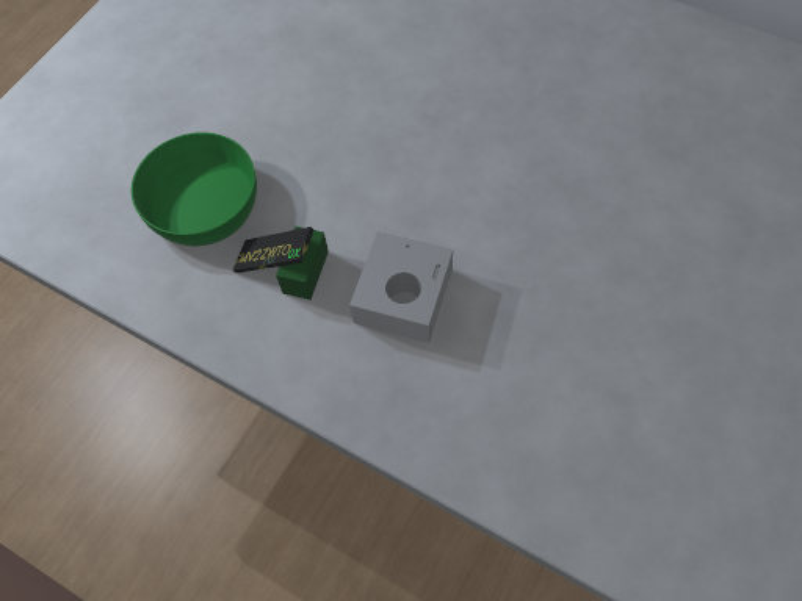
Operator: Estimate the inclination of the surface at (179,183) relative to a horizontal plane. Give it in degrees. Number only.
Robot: 0
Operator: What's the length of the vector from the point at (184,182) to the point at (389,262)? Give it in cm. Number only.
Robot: 30
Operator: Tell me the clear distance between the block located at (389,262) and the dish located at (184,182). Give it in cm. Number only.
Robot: 16
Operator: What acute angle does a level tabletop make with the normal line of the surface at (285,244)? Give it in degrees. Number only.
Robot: 55
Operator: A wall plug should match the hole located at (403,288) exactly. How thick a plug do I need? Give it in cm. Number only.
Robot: 4
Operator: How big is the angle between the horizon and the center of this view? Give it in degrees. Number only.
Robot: 63
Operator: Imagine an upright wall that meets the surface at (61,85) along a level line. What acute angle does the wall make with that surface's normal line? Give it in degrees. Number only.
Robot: 0
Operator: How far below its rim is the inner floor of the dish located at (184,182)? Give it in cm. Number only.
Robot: 4
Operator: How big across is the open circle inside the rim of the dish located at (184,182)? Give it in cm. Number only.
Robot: 14
